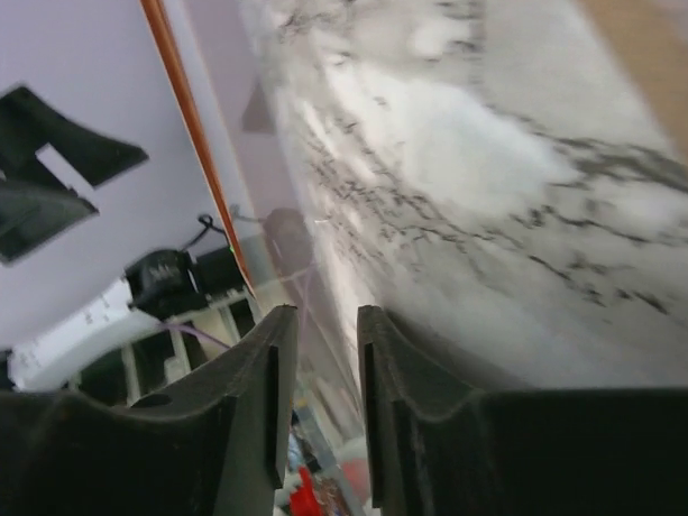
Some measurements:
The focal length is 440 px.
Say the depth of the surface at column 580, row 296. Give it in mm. 62
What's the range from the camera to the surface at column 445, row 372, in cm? 8.7
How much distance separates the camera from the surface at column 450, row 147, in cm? 7.8
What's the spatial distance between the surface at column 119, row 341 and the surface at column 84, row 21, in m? 0.452
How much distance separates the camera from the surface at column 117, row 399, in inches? 102.6
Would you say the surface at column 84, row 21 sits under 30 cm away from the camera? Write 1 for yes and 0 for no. 0
